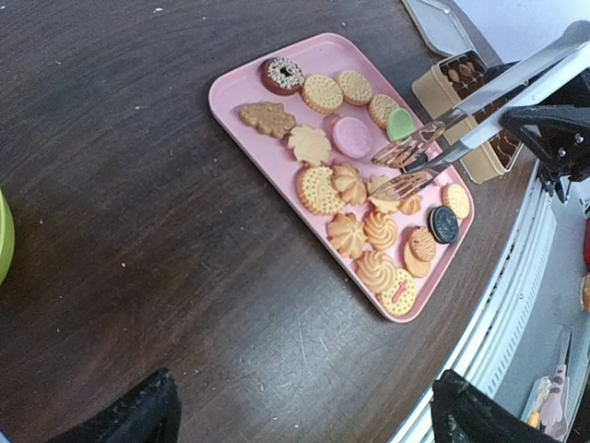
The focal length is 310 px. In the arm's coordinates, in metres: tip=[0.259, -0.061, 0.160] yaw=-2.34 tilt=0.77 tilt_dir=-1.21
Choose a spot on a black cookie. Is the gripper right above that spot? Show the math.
Black cookie: pixel (443, 225)
Spot straight below the gripper: (232, 343)
Error right in the picture ≈ 0.235 m
Error up in the picture ≈ 0.122 m
Picture right, in the arm's axes = (cos(yaw), sin(yaw)) = (cos(-2.34), sin(-2.34)) = (-0.696, -0.718)
Picture up, in the arm's axes = (-sin(yaw), cos(yaw)) = (0.718, -0.696)
Move = error right × picture right + error up × picture up = 0.235 × (-0.696, -0.718) + 0.122 × (0.718, -0.696) = (-0.076, -0.254) m
Goal = tip + move = (0.259, -0.061) + (-0.076, -0.254) = (0.183, -0.315) m
Distance to move = √((-0.076)² + (-0.254)²) = 0.265 m
Lined up (within 0.02 m)? 0.265 ≥ 0.02, so no
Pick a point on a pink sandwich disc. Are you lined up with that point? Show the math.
Pink sandwich disc: pixel (351, 134)
Spot straight below the gripper: (232, 343)
Error right in the picture ≈ 0.104 m
Error up in the picture ≈ 0.199 m
Picture right, in the arm's axes = (cos(yaw), sin(yaw)) = (cos(-2.34), sin(-2.34)) = (-0.696, -0.718)
Picture up, in the arm's axes = (-sin(yaw), cos(yaw)) = (0.718, -0.696)
Move = error right × picture right + error up × picture up = 0.104 × (-0.696, -0.718) + 0.199 × (0.718, -0.696) = (0.070, -0.213) m
Goal = tip + move = (0.259, -0.061) + (0.070, -0.213) = (0.329, -0.274) m
Distance to move = √(0.070² + (-0.213)²) = 0.224 m
Lined up (within 0.02 m)? 0.224 ≥ 0.02, so no
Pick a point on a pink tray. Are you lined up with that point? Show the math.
Pink tray: pixel (328, 54)
Spot straight below the gripper: (232, 343)
Error right in the picture ≈ 0.089 m
Error up in the picture ≈ 0.325 m
Picture right, in the arm's axes = (cos(yaw), sin(yaw)) = (cos(-2.34), sin(-2.34)) = (-0.696, -0.718)
Picture up, in the arm's axes = (-sin(yaw), cos(yaw)) = (0.718, -0.696)
Move = error right × picture right + error up × picture up = 0.089 × (-0.696, -0.718) + 0.325 × (0.718, -0.696) = (0.171, -0.290) m
Goal = tip + move = (0.259, -0.061) + (0.171, -0.290) = (0.430, -0.351) m
Distance to move = √(0.171² + (-0.290)²) = 0.337 m
Lined up (within 0.02 m)? 0.337 ≥ 0.02, so no
